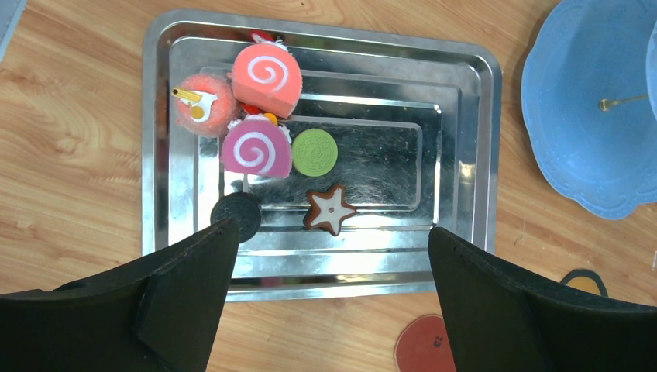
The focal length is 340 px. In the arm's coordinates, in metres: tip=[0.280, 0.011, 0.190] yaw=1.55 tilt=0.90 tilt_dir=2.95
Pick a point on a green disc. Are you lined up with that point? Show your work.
Green disc: pixel (313, 146)
Going straight down, the gripper lands at: (295, 209)
Error right in the image ≈ 0.014 m
Error up in the image ≈ 0.059 m
Image right, in the arm's axes = (cos(yaw), sin(yaw)) = (cos(1.55), sin(1.55)) = (0.021, 1.000)
Image up, in the arm's axes = (-sin(yaw), cos(yaw)) = (-1.000, 0.021)
Move = error right × image right + error up × image up = 0.014 × (0.021, 1.000) + 0.059 × (-1.000, 0.021) = (-0.059, 0.015) m
Goal = tip + move = (0.280, 0.011) + (-0.059, 0.015) = (0.221, 0.026) m
Length of the move = √((-0.059)² + 0.015²) = 0.061 m
Lined up (within 0.02 m)? 0.061 ≥ 0.02, so no
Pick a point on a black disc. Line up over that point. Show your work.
Black disc: pixel (238, 205)
Going straight down, the gripper lands at: (295, 209)
Error right in the image ≈ -0.053 m
Error up in the image ≈ 0.003 m
Image right, in the arm's axes = (cos(yaw), sin(yaw)) = (cos(1.55), sin(1.55)) = (0.021, 1.000)
Image up, in the arm's axes = (-sin(yaw), cos(yaw)) = (-1.000, 0.021)
Move = error right × image right + error up × image up = -0.053 × (0.021, 1.000) + 0.003 × (-1.000, 0.021) = (-0.004, -0.053) m
Goal = tip + move = (0.280, 0.011) + (-0.004, -0.053) = (0.276, -0.042) m
Length of the move = √((-0.004)² + (-0.053)²) = 0.053 m
Lined up to begin with (within 0.02 m)? 0.053 ≥ 0.02, so no
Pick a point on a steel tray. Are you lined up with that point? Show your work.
Steel tray: pixel (402, 92)
Going straight down, the gripper lands at: (295, 209)
Error right in the image ≈ 0.106 m
Error up in the image ≈ 0.119 m
Image right, in the arm's axes = (cos(yaw), sin(yaw)) = (cos(1.55), sin(1.55)) = (0.021, 1.000)
Image up, in the arm's axes = (-sin(yaw), cos(yaw)) = (-1.000, 0.021)
Move = error right × image right + error up × image up = 0.106 × (0.021, 1.000) + 0.119 × (-1.000, 0.021) = (-0.117, 0.108) m
Goal = tip + move = (0.280, 0.011) + (-0.117, 0.108) = (0.163, 0.119) m
Length of the move = √((-0.117)² + 0.108²) = 0.159 m
Lined up (within 0.02 m)? 0.159 ≥ 0.02, so no
